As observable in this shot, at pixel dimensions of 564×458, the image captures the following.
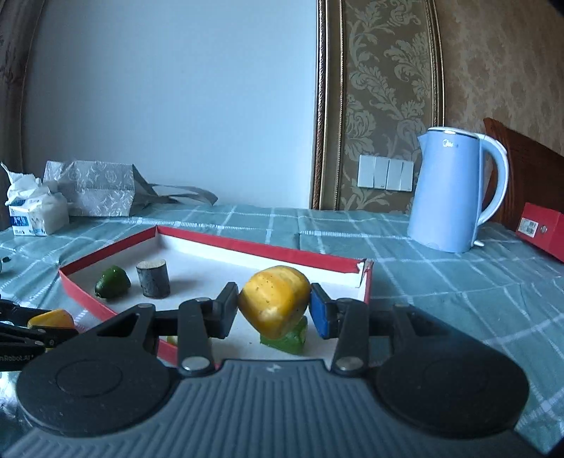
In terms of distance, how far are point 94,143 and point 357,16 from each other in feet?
3.17

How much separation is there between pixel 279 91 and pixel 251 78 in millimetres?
91

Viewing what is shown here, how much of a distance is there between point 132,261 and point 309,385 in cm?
35.3

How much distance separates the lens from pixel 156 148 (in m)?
0.76

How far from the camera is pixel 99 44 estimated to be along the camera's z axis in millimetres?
642

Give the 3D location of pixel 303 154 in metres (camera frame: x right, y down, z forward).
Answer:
(0.088, -0.198, 0.726)

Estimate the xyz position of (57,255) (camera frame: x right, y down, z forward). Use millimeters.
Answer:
(-352, 51, 323)

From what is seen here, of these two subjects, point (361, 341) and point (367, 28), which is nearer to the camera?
point (361, 341)

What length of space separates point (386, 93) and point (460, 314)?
629 mm

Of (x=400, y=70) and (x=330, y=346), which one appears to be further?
(x=400, y=70)

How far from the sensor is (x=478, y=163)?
1.231ft

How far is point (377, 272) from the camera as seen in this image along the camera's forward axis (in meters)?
0.35

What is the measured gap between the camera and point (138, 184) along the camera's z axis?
538 millimetres

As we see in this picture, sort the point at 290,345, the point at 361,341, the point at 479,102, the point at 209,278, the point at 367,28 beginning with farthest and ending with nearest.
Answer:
the point at 479,102, the point at 367,28, the point at 209,278, the point at 290,345, the point at 361,341

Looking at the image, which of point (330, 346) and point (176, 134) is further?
point (176, 134)

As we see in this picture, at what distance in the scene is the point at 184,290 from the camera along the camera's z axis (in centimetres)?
28.3

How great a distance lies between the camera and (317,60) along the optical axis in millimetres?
604

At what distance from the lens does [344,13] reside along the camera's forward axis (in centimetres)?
56.0

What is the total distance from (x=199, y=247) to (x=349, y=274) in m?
0.21

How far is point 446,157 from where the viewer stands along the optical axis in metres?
0.40

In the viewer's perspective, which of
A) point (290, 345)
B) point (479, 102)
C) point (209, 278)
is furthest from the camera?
point (479, 102)

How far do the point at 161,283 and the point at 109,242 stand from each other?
0.22m

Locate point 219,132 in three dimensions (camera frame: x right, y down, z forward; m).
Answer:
(-0.156, -0.268, 0.731)
